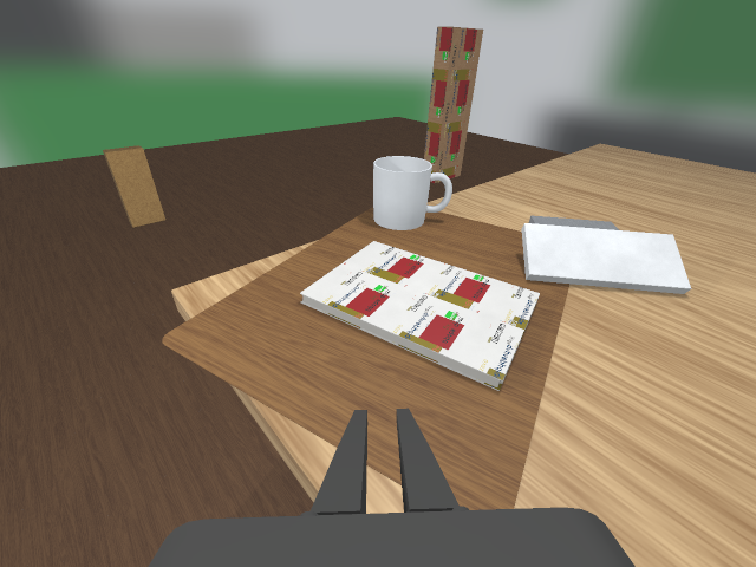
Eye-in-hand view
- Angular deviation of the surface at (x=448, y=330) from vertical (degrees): 90
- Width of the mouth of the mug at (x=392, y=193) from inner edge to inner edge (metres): 0.08
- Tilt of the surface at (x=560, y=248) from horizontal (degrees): 27
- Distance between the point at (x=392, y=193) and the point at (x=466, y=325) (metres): 0.23
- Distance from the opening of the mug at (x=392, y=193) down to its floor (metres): 0.08
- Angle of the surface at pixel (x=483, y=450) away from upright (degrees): 90
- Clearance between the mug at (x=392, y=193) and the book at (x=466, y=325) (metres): 0.06
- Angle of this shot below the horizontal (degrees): 34
